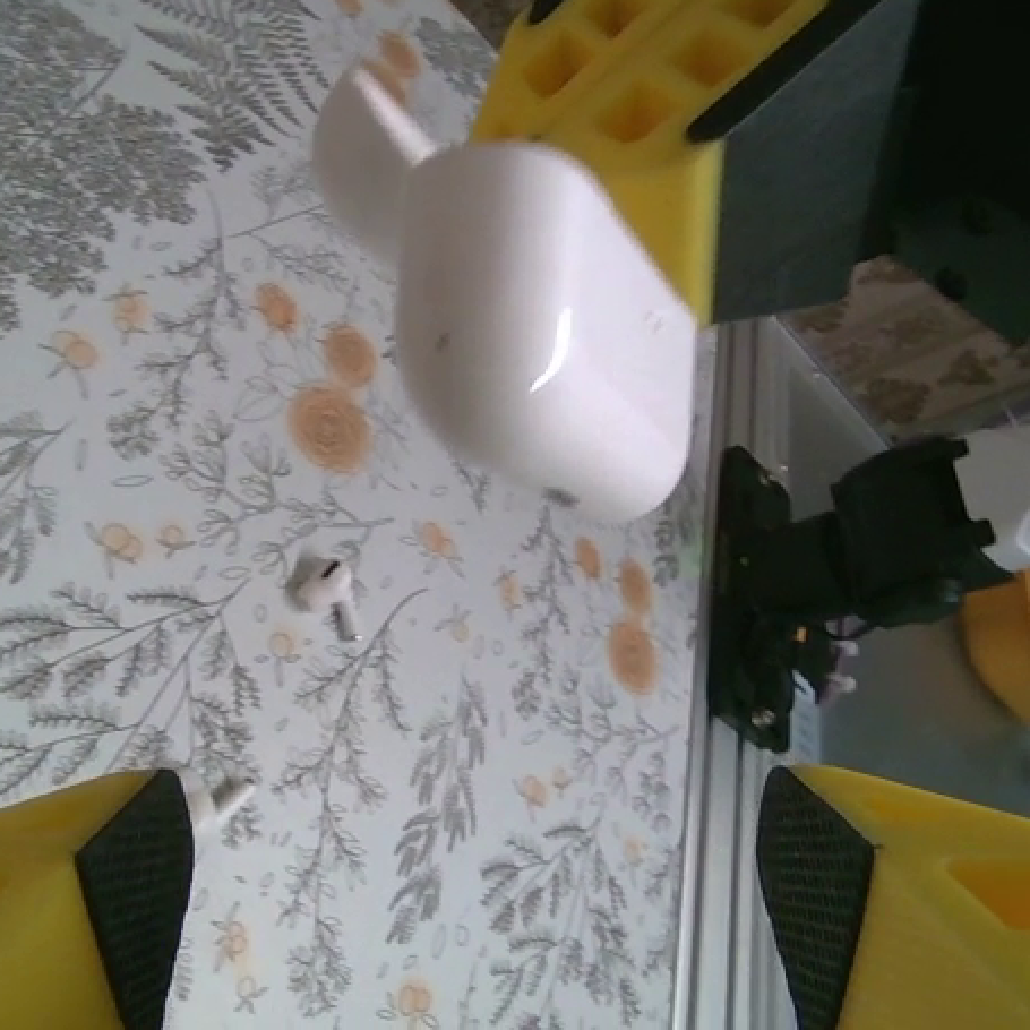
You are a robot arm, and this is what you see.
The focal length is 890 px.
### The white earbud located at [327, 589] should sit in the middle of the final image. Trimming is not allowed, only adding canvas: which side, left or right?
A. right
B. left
B.

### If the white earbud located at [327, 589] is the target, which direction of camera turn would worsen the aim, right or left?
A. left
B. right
B.

